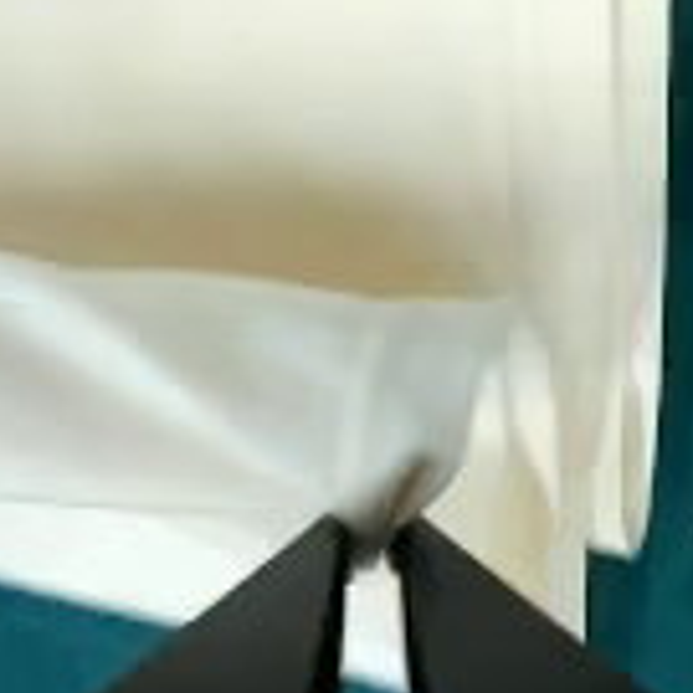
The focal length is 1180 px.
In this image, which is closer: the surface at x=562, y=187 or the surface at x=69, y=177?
the surface at x=562, y=187

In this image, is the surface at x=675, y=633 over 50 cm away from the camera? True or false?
false

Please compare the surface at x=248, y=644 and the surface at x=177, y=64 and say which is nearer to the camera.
the surface at x=248, y=644

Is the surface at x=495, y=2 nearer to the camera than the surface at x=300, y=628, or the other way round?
the surface at x=300, y=628

